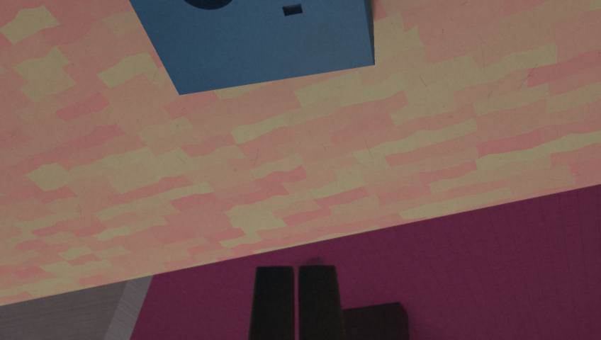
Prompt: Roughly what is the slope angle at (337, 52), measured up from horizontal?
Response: 0°.

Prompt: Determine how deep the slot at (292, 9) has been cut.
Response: 0.3 cm.

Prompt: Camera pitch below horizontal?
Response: 44°.

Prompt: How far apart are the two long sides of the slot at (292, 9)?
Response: 0.4 cm.

